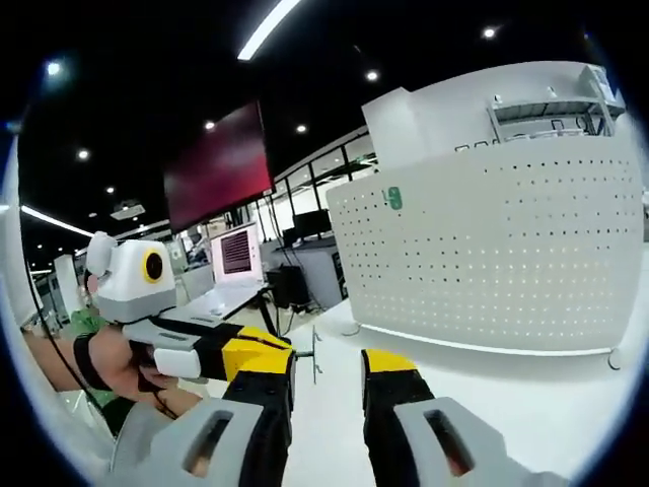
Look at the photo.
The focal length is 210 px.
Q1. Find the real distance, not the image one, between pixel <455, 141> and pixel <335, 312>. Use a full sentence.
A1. The 3D distance between pixel <455, 141> and pixel <335, 312> comes to 259.0cm.

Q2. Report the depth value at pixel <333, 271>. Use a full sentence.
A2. From the viewpoint of this photo, pixel <333, 271> is 241.2cm away.

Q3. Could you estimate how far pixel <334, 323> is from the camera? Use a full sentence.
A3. The depth of pixel <334, 323> is 61.5cm.

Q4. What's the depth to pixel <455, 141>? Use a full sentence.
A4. From the viewpoint of this photo, pixel <455, 141> is 205.1cm away.

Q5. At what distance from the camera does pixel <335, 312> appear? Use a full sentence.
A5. The photo places pixel <335, 312> at a depth of 68.6cm.

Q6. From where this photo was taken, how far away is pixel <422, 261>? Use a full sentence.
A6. Relative to the camera, pixel <422, 261> sits at a depth of 38.1cm.

